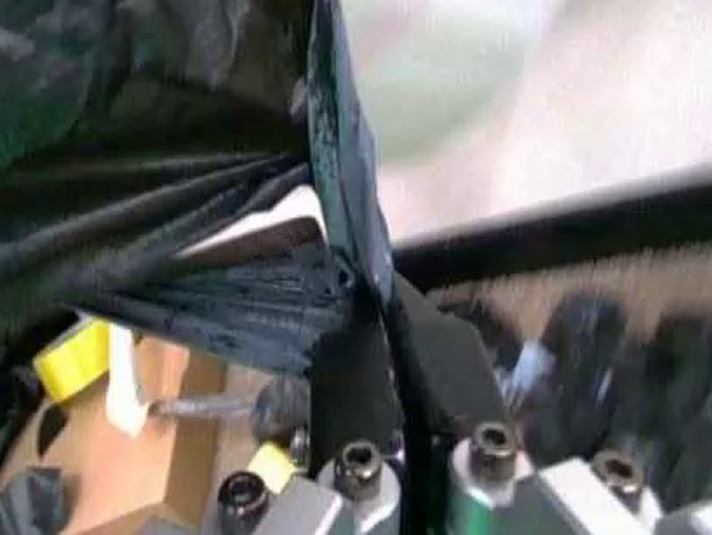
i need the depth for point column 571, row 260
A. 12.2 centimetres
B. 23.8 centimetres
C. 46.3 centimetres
C.
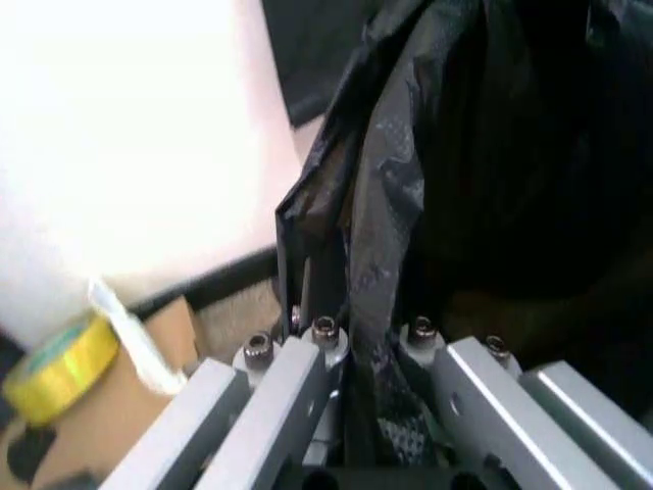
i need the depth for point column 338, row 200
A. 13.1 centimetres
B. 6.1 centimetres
A.
